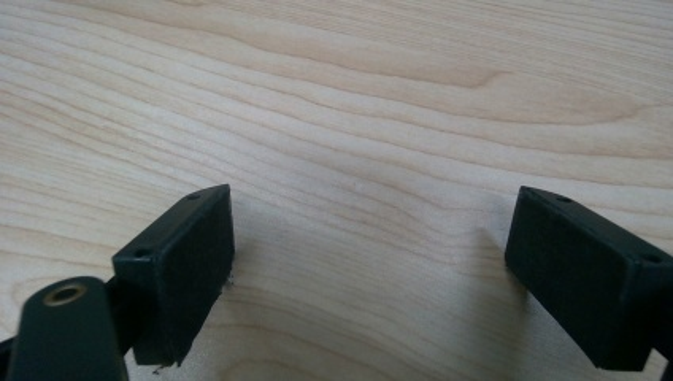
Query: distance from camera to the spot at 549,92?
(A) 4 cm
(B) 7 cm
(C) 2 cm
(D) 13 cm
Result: D
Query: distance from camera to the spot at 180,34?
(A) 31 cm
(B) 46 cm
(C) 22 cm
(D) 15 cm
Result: D
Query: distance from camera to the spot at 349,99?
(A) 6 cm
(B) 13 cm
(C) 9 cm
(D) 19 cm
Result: B
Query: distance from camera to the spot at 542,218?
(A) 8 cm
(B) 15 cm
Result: A
